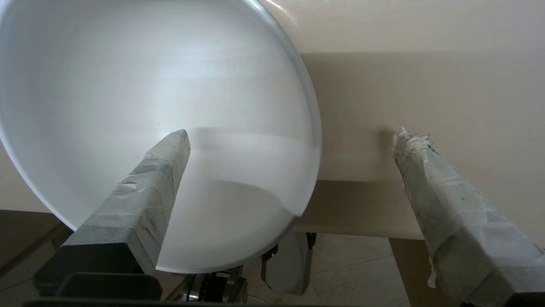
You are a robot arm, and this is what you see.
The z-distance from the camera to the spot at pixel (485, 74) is 13 centimeters.
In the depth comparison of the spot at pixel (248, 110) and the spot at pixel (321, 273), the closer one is the spot at pixel (248, 110).
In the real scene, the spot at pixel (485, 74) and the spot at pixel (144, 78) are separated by 16 centimeters, point to point.
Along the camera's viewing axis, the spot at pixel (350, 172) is 16 centimeters out.
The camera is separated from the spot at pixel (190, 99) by 14 centimeters.
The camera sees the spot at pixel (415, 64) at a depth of 13 centimeters.
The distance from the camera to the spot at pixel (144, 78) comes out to 14 centimeters.
